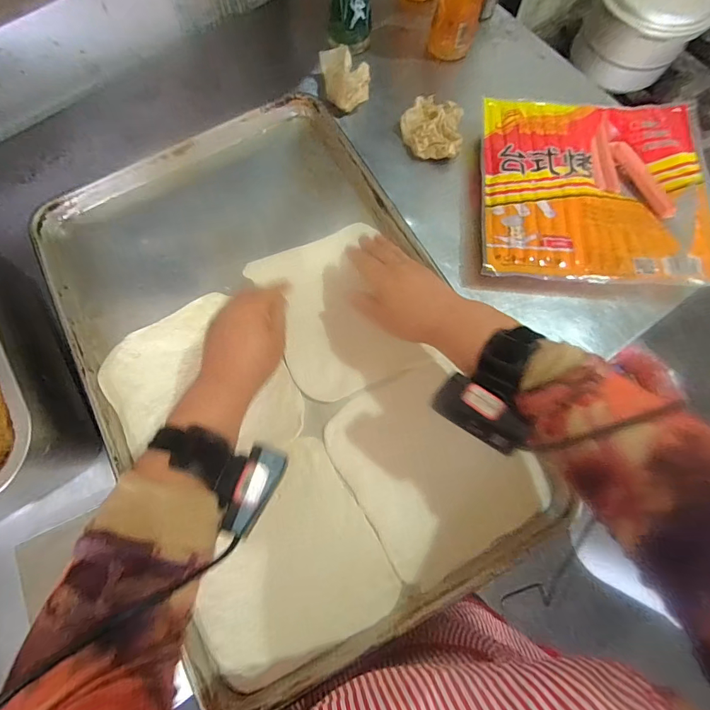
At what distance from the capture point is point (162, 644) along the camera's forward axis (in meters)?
0.238

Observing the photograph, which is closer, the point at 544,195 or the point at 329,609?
the point at 329,609

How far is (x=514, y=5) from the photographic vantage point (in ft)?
3.381

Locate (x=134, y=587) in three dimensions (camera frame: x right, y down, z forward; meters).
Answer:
(-0.135, 0.141, 0.235)

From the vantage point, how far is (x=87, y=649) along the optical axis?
212 mm

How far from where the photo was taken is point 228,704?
1.162 ft

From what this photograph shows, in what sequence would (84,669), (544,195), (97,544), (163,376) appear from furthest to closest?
1. (544,195)
2. (163,376)
3. (97,544)
4. (84,669)

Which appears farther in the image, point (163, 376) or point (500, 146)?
point (500, 146)

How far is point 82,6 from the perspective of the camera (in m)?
0.531

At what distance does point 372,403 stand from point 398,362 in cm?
5.4

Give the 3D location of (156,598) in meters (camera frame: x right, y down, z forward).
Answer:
(-0.124, 0.151, 0.241)

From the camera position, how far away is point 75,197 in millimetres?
476

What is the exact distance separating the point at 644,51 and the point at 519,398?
1.179 m

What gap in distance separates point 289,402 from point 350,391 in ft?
0.225

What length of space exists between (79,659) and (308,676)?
0.221 meters

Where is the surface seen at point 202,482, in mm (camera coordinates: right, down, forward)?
(-115, 95, 289)

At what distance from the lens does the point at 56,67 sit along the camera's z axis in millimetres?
568

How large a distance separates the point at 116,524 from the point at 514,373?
30.1 centimetres

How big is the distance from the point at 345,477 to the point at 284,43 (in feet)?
2.603

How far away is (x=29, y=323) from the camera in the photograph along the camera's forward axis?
449 mm

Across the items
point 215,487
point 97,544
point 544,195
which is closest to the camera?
point 97,544

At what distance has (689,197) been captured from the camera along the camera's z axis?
0.537 metres

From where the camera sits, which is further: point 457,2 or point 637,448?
point 457,2
